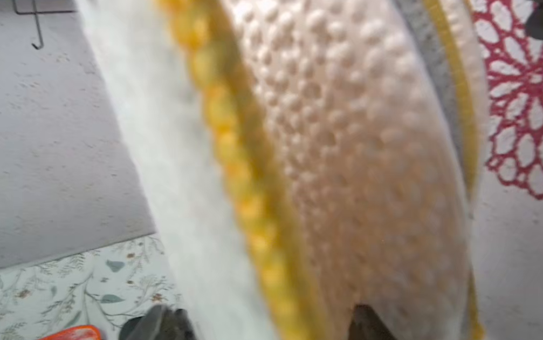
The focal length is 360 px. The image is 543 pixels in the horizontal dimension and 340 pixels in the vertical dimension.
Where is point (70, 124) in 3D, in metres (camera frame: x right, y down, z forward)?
(-0.321, -0.069, 0.561)

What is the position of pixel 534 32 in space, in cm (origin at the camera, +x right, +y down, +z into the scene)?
(16.7, -8.3, 22.7)

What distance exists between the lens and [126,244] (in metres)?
0.583

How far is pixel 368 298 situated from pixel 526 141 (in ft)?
1.093

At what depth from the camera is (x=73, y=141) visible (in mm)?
574

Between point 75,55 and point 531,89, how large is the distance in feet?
1.889

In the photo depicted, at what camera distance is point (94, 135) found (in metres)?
0.583

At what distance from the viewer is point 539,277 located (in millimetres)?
376

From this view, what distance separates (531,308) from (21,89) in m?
0.687

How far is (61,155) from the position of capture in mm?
576

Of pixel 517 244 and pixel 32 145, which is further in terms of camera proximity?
pixel 32 145

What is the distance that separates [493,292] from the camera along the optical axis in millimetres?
429

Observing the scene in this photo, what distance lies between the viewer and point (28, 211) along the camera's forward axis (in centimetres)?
59.1

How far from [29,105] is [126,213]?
0.768 feet

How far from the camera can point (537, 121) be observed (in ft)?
1.106
